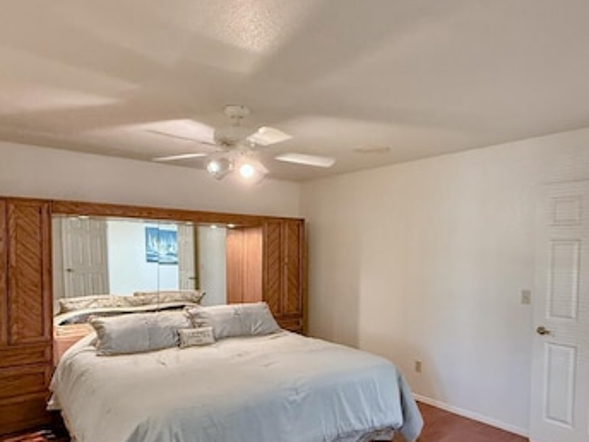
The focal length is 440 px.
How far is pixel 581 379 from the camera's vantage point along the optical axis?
2.87 metres

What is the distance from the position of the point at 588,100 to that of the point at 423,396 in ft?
9.70

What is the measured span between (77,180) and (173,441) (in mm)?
2942

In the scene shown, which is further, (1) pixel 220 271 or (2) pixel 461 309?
(1) pixel 220 271

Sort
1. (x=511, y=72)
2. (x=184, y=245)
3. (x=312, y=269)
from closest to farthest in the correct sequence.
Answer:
1. (x=511, y=72)
2. (x=184, y=245)
3. (x=312, y=269)

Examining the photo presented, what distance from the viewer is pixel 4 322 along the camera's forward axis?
11.9 feet

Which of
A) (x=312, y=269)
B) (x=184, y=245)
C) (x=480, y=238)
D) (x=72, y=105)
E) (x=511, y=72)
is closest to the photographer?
(x=511, y=72)

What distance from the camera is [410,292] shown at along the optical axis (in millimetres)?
4313

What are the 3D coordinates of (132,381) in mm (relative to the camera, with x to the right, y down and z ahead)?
(-991, 1017, 2762)

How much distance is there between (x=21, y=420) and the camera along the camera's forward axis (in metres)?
3.60

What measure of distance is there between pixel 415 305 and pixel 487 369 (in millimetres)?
930

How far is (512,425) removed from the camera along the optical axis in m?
3.33

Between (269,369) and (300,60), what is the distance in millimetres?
1966

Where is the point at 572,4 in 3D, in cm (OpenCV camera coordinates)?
(104, -79, 162)

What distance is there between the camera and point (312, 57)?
2.17 metres

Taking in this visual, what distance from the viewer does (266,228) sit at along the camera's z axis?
505 centimetres

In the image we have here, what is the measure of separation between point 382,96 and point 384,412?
2166 mm

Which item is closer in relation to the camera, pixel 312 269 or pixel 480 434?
pixel 480 434

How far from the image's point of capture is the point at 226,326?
13.4 feet

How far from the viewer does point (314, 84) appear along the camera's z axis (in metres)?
2.50

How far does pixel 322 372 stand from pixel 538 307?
176 cm

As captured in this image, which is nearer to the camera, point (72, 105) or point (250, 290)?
point (72, 105)

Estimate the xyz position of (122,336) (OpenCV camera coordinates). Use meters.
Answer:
(-1.33, 0.94, 3.54)
